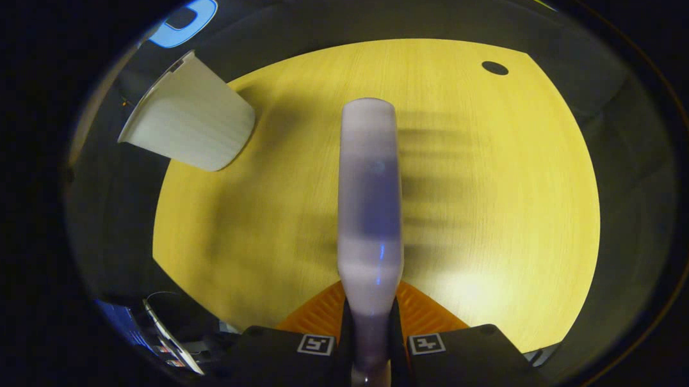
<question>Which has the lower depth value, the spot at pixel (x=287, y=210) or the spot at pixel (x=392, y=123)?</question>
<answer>The spot at pixel (x=392, y=123)</answer>
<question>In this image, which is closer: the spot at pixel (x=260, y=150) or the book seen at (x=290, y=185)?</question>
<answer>Can't see any book</answer>
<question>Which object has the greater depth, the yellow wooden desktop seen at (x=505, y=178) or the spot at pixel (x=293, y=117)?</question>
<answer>The spot at pixel (x=293, y=117)</answer>
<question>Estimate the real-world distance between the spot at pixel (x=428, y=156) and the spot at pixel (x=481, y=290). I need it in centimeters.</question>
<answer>Approx. 14.0 centimeters</answer>
